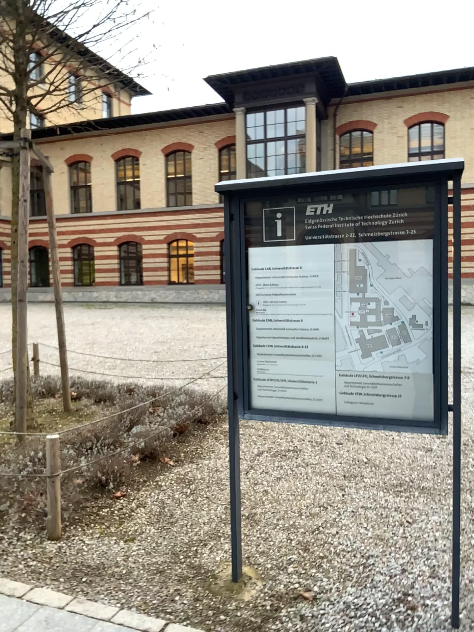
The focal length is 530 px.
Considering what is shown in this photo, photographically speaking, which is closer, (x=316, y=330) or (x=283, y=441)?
(x=316, y=330)

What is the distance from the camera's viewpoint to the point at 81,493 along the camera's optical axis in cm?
353

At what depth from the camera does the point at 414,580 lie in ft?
8.68

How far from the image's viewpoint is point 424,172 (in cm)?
218

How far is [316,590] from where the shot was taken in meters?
2.56

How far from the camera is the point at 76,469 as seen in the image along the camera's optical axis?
3.57 m

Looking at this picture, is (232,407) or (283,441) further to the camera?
(283,441)

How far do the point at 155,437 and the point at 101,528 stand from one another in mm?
1312

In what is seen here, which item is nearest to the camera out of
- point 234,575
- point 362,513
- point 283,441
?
point 234,575

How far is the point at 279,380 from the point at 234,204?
87cm

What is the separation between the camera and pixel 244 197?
253 centimetres

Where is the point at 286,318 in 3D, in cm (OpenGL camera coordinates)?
(24, -4, -253)

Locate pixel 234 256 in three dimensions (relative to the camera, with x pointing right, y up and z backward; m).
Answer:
(-0.01, 0.26, -2.59)

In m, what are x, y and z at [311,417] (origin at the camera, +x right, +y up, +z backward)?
(0.35, -0.50, -2.46)

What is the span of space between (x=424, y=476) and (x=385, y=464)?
32 cm

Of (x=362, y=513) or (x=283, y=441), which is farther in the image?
(x=283, y=441)

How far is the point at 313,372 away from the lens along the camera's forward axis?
8.20ft

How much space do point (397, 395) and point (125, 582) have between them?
1.62 meters

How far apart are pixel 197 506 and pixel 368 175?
7.65 feet

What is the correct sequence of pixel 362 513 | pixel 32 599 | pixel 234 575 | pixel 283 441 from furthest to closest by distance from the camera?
1. pixel 283 441
2. pixel 362 513
3. pixel 234 575
4. pixel 32 599

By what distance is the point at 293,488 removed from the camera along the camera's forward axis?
11.9 feet

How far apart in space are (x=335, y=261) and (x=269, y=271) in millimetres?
320

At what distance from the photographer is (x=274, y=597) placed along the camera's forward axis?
251 cm
